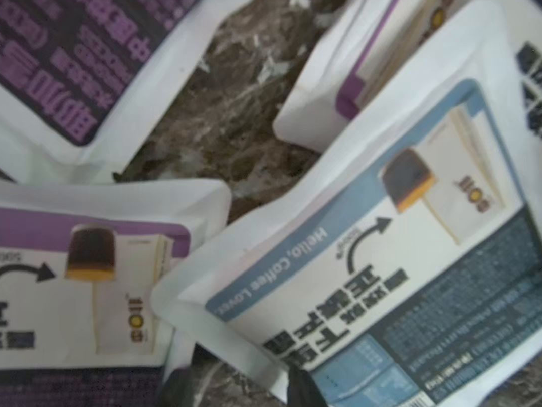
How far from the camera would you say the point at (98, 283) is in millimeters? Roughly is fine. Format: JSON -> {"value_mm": 82}
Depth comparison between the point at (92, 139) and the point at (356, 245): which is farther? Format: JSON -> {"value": "point at (356, 245)"}
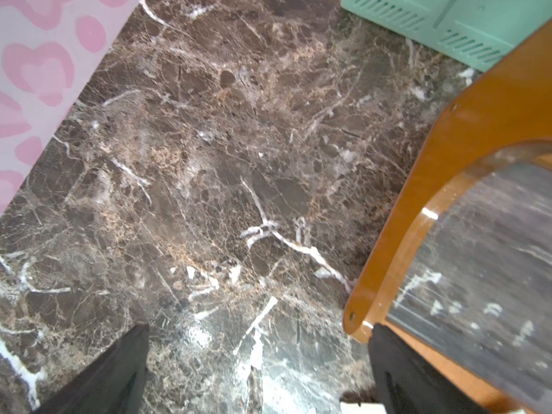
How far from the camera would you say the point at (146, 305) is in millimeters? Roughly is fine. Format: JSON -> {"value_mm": 199}
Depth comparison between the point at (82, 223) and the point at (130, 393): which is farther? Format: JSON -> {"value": "point at (82, 223)"}
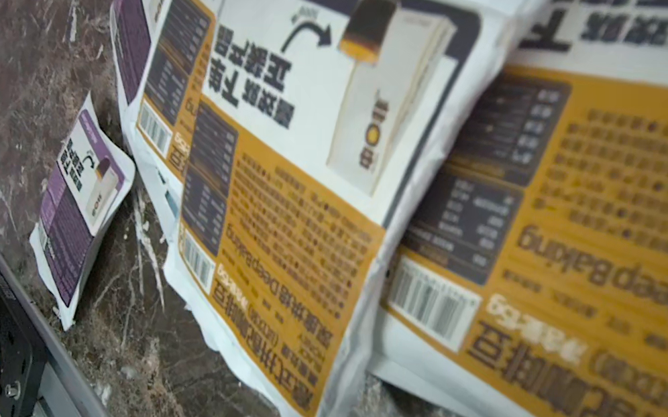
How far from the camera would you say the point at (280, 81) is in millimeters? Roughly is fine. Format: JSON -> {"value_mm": 113}
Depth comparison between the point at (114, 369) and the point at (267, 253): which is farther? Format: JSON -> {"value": "point at (114, 369)"}
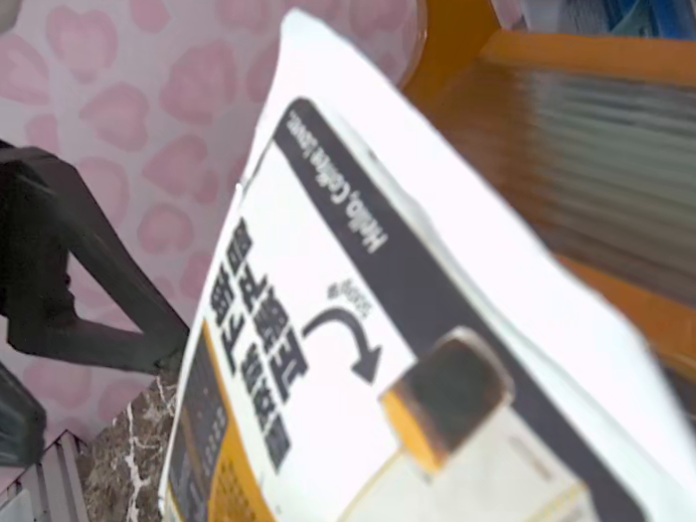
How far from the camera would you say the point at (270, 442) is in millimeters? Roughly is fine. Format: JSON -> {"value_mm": 105}
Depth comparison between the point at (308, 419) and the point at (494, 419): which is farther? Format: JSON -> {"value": "point at (308, 419)"}
